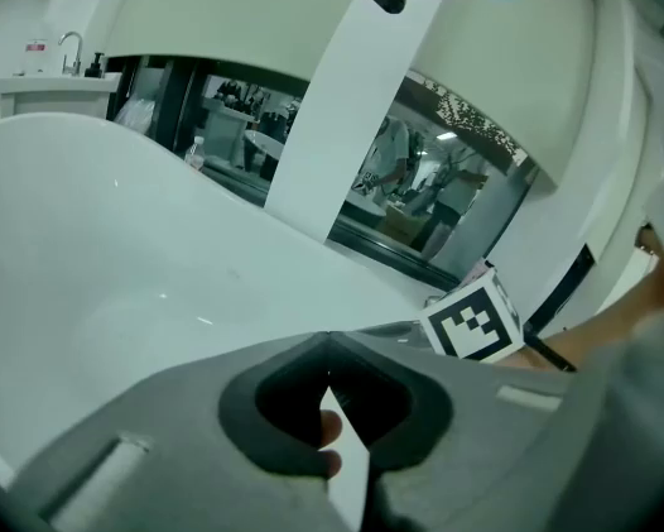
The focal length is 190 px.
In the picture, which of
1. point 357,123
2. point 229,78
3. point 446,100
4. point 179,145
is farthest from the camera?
point 179,145

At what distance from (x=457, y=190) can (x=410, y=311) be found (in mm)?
740

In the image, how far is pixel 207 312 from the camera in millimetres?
567

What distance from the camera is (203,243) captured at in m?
0.487

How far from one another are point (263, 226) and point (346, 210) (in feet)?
1.826

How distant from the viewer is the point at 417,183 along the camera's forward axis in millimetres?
842

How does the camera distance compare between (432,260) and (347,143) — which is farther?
(432,260)

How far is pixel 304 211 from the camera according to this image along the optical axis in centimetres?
49.9

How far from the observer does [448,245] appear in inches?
36.10

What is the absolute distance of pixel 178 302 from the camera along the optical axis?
21.41 inches

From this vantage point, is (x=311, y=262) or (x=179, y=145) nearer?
(x=311, y=262)

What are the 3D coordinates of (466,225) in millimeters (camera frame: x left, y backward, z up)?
(-699, -853, 195)

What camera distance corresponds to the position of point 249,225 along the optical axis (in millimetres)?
468

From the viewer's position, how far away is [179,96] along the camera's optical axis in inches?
21.89

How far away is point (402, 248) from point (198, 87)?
53.00 inches

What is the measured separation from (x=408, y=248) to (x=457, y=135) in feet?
1.897

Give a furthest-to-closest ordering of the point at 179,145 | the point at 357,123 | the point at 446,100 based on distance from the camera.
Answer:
the point at 179,145
the point at 446,100
the point at 357,123

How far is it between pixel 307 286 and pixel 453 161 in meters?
0.881

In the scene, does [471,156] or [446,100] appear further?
[471,156]

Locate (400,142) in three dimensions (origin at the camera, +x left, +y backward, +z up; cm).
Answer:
(-32.2, -74.3, 56.8)

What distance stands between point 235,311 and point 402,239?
2.752ft

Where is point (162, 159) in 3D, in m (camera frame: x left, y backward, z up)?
(0.484, -0.380, 0.285)

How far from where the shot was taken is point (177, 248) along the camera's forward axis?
485mm
